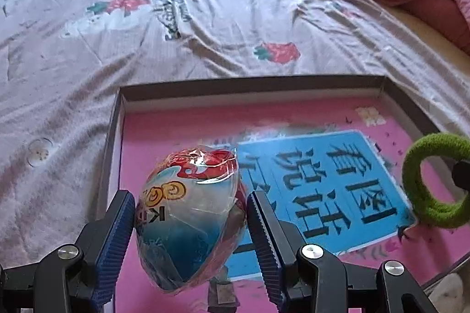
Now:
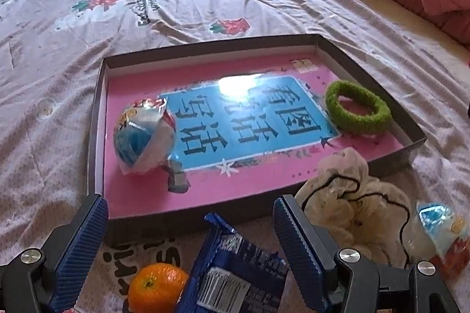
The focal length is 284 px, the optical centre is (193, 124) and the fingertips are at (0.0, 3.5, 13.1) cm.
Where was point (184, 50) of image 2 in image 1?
[227, 85]
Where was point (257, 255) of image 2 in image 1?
out of view
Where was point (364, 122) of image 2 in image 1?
[448, 211]
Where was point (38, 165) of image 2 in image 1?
[25, 239]
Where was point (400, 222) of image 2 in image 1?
out of view
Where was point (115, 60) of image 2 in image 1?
[136, 91]
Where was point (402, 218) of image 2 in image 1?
out of view
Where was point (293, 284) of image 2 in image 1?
out of view
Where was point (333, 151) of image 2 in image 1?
[410, 246]
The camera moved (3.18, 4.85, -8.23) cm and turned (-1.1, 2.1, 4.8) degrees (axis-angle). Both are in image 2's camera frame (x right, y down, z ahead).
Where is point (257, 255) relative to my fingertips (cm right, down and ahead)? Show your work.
Same point in image 1: out of view, so can't triangulate
Depth by eye: about 14.3 cm
Right of the camera: about 3.6 cm
Down from the camera: about 7.3 cm
From the fingertips = (right, down, depth) - fingertips = (3.6, 7.3, 14.3) - (0.0, 3.5, 13.1) = (3.6, 3.8, 1.2) cm
Would closing now pinch that exact spot? no
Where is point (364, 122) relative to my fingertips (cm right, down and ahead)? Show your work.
Same point in image 1: (448, 211)
Lens distortion: too large to triangulate
Depth by eye: about 23.5 cm
Right of the camera: about 16.2 cm
Down from the camera: about -0.1 cm
From the fingertips = (right, down, depth) - fingertips = (16.2, -0.1, 23.5) - (0.0, 3.5, 13.1) = (16.2, -3.6, 10.4) cm
Would closing now pinch that exact spot? no
